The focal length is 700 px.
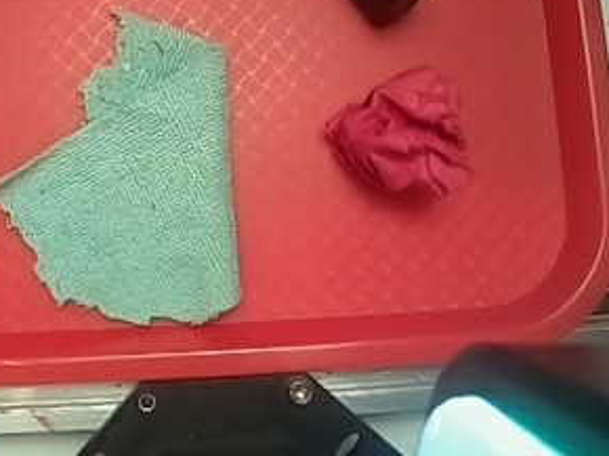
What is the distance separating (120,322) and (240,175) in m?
0.08

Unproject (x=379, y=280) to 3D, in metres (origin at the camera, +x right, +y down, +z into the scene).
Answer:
(0.031, 0.022, 0.306)

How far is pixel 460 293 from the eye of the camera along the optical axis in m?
0.31

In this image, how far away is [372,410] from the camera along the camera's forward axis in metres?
0.30

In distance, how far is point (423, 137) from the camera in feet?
0.92

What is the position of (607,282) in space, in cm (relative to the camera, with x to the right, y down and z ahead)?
(12.2, 2.2, 31.1)

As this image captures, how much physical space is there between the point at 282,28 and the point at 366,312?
125 mm

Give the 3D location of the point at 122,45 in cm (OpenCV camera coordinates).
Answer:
(-7.4, -7.6, 27.9)

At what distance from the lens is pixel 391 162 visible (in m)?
0.28

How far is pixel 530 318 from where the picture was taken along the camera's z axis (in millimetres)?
308

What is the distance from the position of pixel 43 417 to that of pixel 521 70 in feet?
0.82

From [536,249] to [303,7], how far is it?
0.466ft

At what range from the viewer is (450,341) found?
29.5 centimetres

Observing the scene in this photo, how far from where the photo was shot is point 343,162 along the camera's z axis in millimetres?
299

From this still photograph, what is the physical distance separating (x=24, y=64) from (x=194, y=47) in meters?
0.07

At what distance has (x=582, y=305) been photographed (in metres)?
0.31

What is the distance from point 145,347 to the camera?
0.28 m

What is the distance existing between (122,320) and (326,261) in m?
0.09
